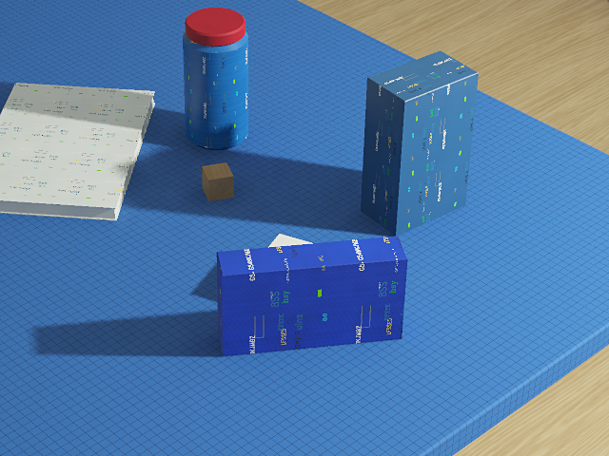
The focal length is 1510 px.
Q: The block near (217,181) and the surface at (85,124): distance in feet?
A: 0.6 ft
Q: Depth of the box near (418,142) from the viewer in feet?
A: 4.9 ft
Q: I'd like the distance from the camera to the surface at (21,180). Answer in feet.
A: 5.2 ft
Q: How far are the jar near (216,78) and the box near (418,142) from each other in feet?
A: 0.8 ft
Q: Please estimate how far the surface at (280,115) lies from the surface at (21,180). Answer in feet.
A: 1.0 ft
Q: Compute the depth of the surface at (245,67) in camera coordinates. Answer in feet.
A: 5.3 ft
